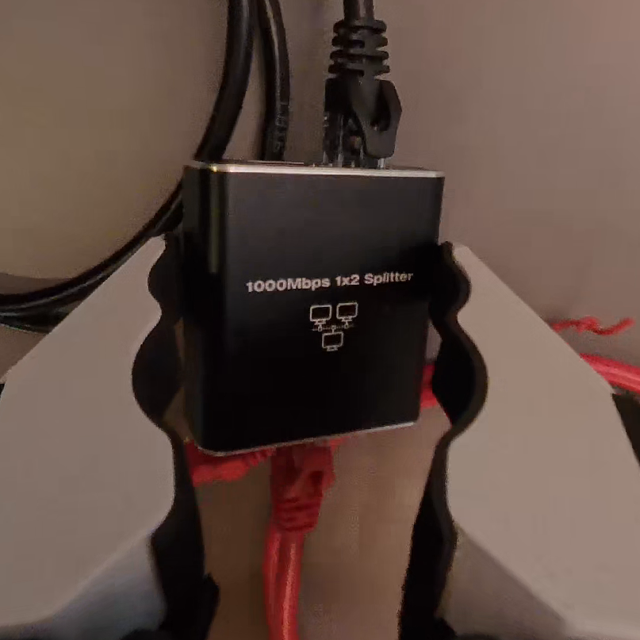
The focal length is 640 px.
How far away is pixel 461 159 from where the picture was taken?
0.508 ft

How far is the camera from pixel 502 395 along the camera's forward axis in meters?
0.09

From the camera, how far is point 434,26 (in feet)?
0.48

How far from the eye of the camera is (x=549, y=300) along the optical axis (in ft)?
0.54

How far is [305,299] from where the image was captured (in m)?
0.13

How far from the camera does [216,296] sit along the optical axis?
0.12 metres
